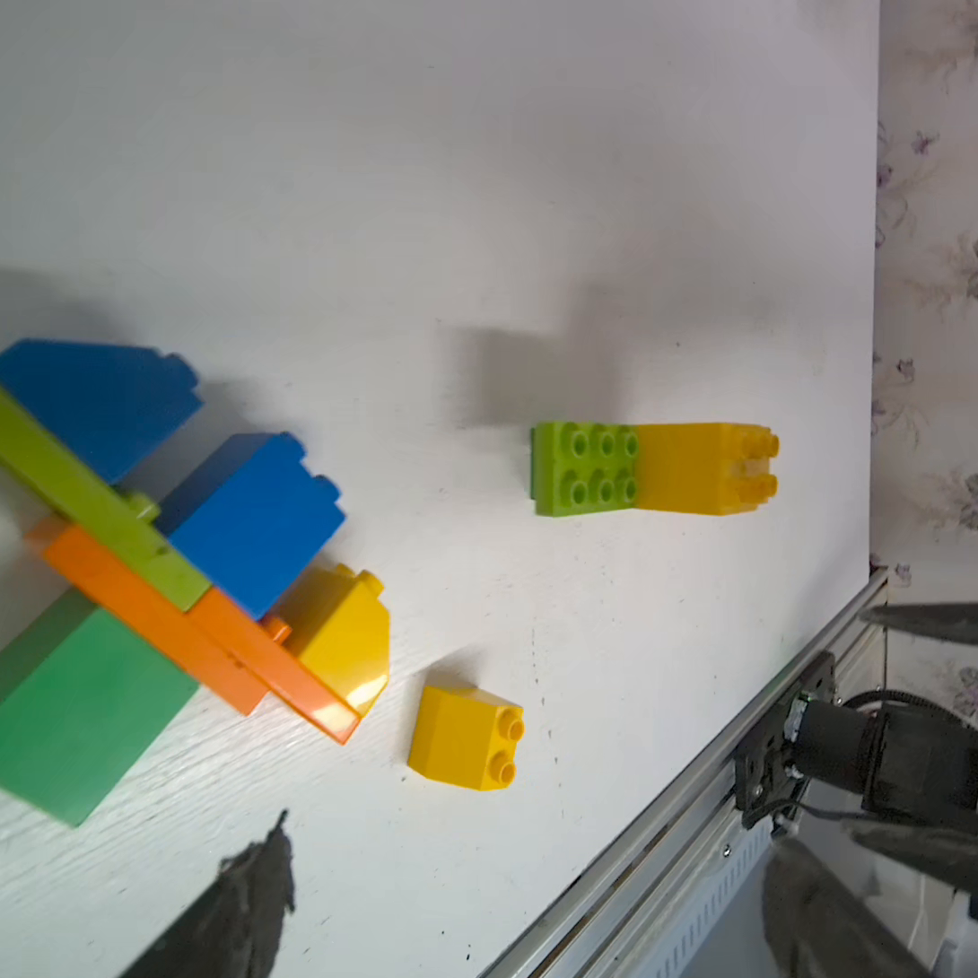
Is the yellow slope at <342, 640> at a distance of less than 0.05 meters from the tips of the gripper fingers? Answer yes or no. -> no
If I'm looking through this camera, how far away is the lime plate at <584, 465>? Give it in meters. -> Close to 0.220 meters.
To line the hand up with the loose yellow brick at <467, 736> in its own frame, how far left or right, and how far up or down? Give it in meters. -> It's 0.024 meters to the left and 0.088 meters down.
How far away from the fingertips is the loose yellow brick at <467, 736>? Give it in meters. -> Looks like 0.149 meters.
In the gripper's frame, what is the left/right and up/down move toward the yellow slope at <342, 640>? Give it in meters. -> The alignment correction needed for the yellow slope at <342, 640> in the gripper's own frame is 0.057 meters to the left and 0.023 meters down.
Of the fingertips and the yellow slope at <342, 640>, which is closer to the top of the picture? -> The yellow slope at <342, 640> is nearer the top of the picture than the fingertips.
